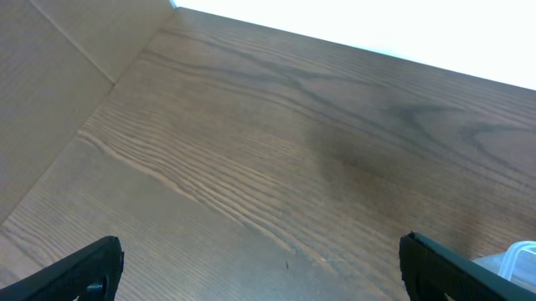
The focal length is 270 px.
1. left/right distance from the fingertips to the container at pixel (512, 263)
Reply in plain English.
Compared with the fingertips, the container at pixel (512, 263) sits off to the side by 201 mm right.
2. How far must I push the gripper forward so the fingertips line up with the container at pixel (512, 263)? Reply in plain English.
Ignoring sideways offset, the container at pixel (512, 263) is ahead of the fingertips along the gripper's pointing direction by 88 mm.
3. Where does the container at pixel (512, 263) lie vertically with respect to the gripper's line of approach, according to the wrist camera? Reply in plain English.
Viewed through the wrist-mounted camera, the container at pixel (512, 263) is displaced vertically from the gripper's boresight by 109 mm down.
